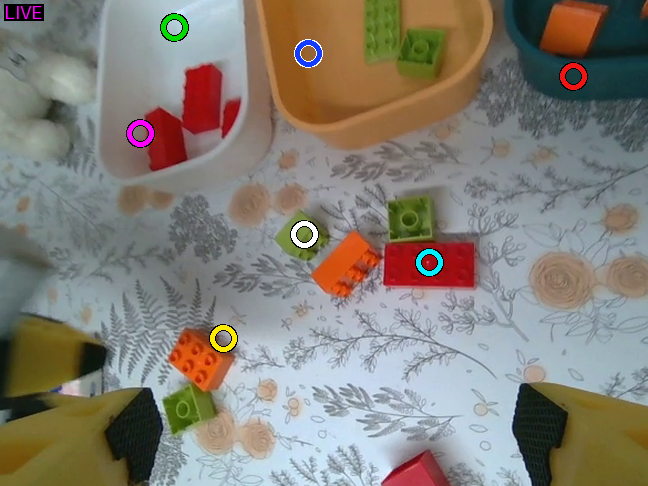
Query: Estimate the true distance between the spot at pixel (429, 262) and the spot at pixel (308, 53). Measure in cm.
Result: Approximately 23.3 cm.
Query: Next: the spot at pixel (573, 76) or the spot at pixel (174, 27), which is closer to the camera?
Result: The spot at pixel (573, 76).
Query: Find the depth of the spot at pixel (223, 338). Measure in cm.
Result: Approximately 37.8 cm.
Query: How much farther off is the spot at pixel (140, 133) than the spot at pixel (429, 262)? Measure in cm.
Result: Approximately 13.2 cm.
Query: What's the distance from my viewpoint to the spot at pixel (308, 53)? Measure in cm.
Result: Approximately 40.3 cm.
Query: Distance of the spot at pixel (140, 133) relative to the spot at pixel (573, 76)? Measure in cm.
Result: Approximately 38.3 cm.
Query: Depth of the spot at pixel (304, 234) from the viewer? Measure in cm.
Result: Approximately 33.4 cm.
